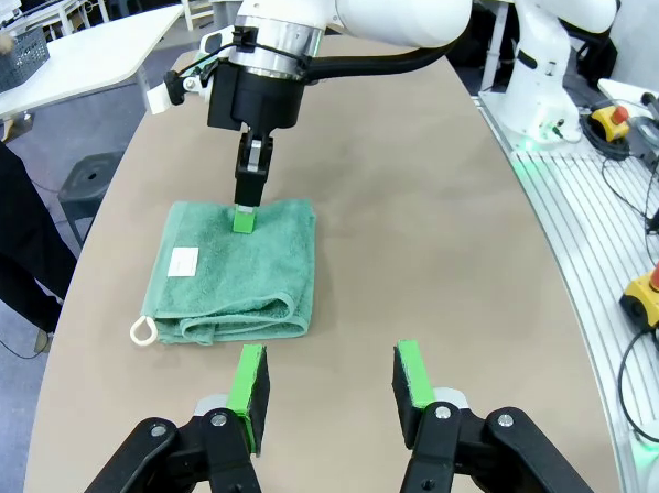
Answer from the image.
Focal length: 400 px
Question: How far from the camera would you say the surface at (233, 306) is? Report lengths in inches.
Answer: 14.6 inches.

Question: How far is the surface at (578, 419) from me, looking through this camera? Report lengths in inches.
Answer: 12.2 inches.

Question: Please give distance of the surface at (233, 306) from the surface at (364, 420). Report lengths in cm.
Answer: 16.1 centimeters.

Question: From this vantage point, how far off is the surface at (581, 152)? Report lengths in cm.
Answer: 78.1 centimeters.

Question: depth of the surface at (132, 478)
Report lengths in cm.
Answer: 7.5 centimeters.

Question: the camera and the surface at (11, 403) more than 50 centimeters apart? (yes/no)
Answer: Yes.

